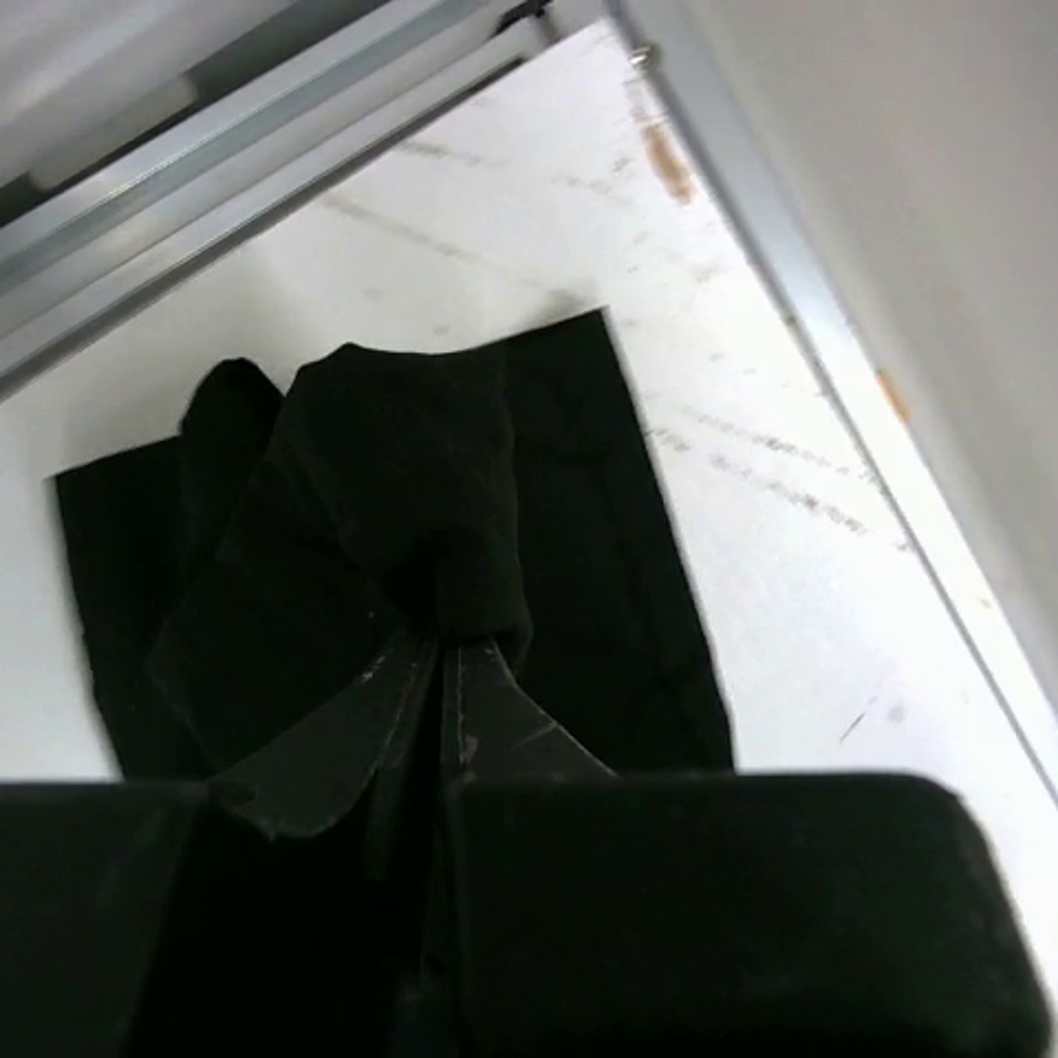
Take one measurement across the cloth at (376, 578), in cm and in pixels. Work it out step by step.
Physical size ≈ 20.9 cm
Endpoints: (80, 618), (670, 539)
Apparent size = √((670 − 80)² + (618 − 539)²) = 595 px
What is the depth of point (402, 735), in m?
0.090
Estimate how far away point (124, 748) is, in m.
0.276
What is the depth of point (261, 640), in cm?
22.5
